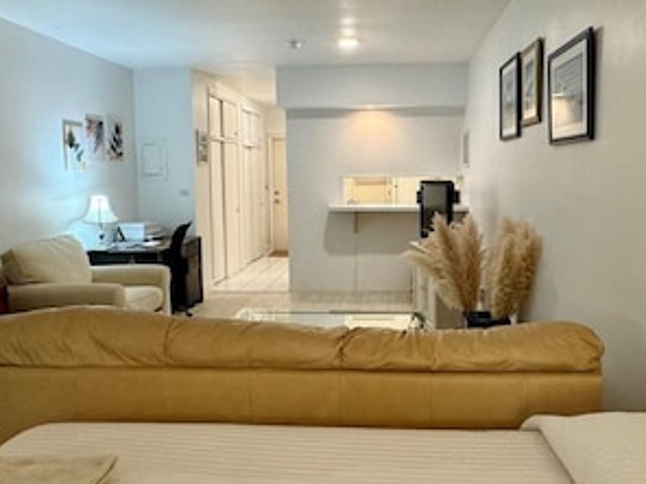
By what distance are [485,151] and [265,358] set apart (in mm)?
3717

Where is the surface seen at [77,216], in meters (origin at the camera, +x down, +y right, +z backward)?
(-0.24, -2.23, -5.20)

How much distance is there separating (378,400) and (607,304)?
103 centimetres

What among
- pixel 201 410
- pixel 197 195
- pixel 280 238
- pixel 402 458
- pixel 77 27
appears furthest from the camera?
pixel 280 238

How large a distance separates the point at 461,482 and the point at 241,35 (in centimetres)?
424

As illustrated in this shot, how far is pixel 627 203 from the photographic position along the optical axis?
1820 mm

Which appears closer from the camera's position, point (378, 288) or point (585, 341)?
point (585, 341)

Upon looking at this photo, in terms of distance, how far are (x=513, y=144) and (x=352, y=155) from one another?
2.95 m

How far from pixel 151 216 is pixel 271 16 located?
121 inches

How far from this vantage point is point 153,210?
632 centimetres

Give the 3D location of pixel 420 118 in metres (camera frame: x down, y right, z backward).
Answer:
(-1.43, 1.14, -6.34)

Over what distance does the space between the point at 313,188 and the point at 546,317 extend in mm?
4049

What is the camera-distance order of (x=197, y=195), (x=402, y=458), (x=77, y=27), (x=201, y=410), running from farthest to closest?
1. (x=197, y=195)
2. (x=77, y=27)
3. (x=201, y=410)
4. (x=402, y=458)

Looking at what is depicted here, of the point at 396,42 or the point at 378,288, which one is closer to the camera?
the point at 396,42

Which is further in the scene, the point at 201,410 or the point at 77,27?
the point at 77,27

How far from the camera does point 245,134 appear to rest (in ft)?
27.6

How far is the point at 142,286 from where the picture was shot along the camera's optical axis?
4523 millimetres

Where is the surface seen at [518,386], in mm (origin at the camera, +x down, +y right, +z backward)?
(397, 542, -1509)

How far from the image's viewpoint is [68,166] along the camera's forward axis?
5.04m

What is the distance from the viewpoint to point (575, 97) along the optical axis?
7.51 feet

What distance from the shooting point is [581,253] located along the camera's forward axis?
2.28 m

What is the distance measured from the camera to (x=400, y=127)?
6.36 metres

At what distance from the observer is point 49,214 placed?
189 inches
